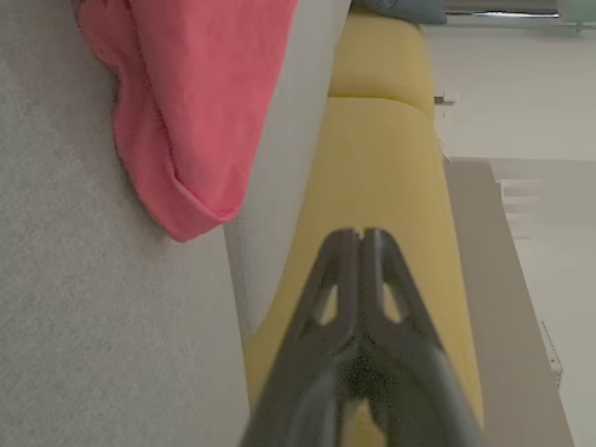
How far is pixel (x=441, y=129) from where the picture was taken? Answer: Looks like 2263 mm.
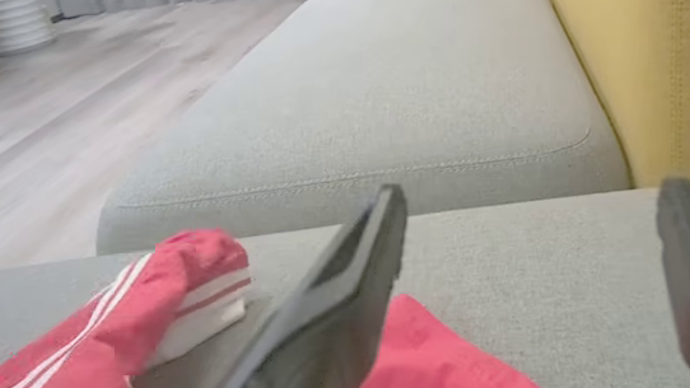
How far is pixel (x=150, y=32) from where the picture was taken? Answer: Looks like 3397 mm.
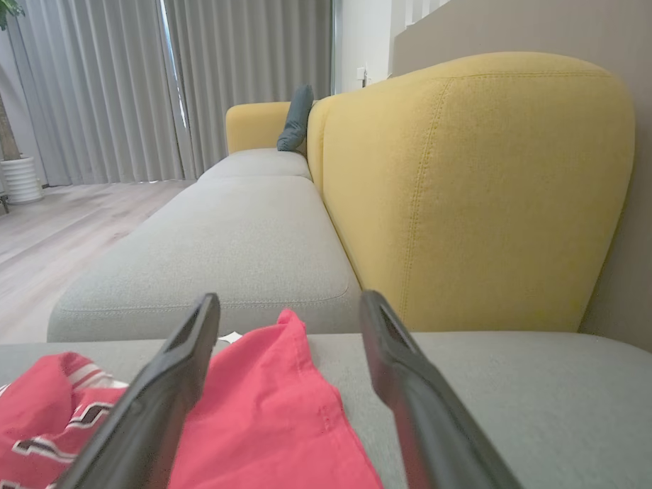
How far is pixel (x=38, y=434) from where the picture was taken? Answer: Looks like 195 mm.
